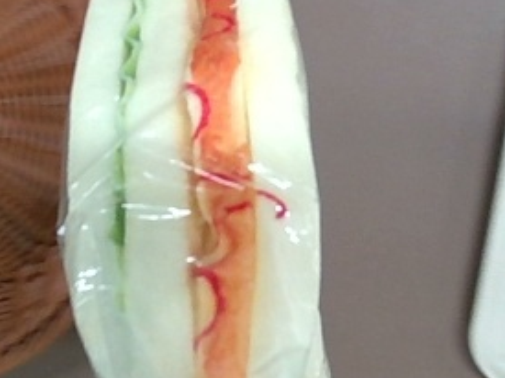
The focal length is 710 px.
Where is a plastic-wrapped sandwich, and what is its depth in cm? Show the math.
Pixel: (190, 222)
Endpoints: (64, 226), (317, 195)
Apparent size = √((317 − 64)² + (226 − 195)²) = 255 px
Actual size ≈ 4.8 cm
Depth = focal length × actual size / apparent size = 710 × 4.8 / 255 = 13.4 cm
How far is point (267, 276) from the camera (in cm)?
12.5
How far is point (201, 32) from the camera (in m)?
0.157
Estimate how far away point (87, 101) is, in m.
0.150
